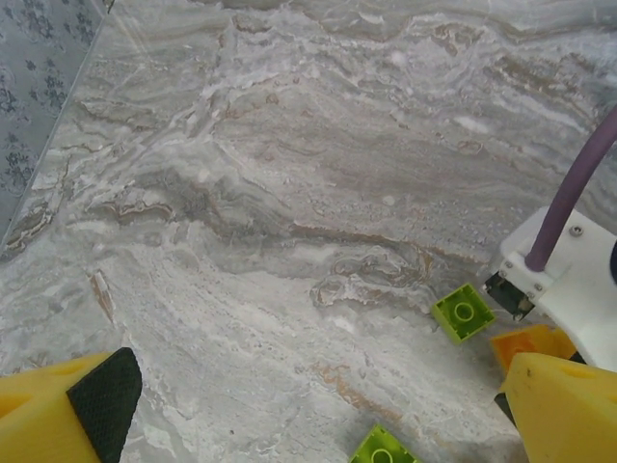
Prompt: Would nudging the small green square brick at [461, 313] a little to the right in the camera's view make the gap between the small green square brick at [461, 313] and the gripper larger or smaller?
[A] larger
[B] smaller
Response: [A] larger

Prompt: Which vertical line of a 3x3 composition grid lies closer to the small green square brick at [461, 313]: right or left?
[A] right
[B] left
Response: [A] right

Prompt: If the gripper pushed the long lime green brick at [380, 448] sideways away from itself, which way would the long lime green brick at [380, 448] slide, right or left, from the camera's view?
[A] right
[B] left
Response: [A] right

